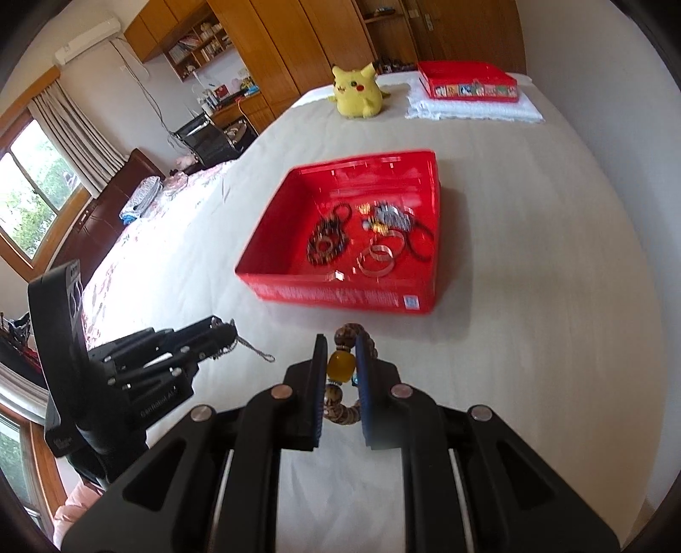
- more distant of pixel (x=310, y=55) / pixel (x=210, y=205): pixel (x=310, y=55)
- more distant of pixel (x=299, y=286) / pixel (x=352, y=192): pixel (x=352, y=192)
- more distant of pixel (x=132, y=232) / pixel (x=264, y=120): pixel (x=264, y=120)
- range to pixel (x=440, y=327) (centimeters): 26.5
